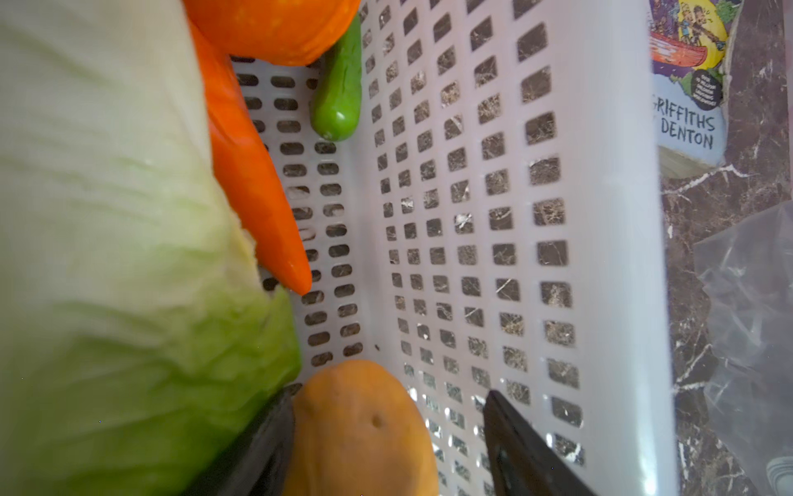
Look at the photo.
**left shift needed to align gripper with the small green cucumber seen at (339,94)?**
Yes.

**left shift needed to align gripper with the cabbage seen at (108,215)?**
Yes.

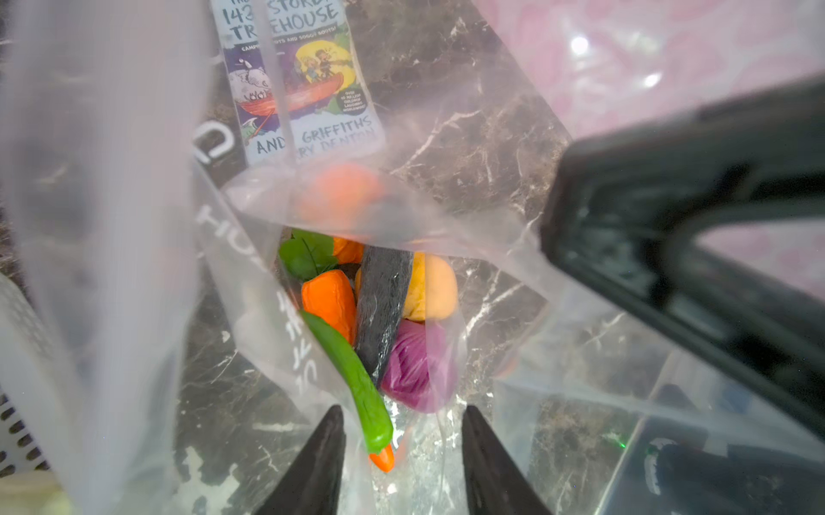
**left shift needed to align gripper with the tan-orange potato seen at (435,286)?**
No.

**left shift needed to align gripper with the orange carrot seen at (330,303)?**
Yes.

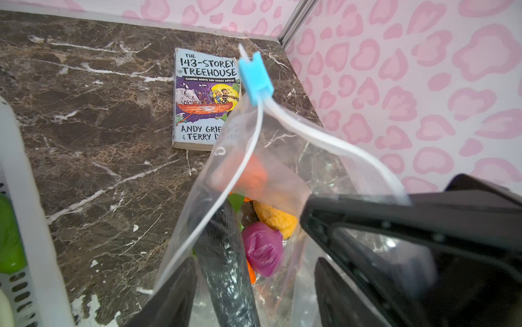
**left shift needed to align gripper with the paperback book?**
Yes.

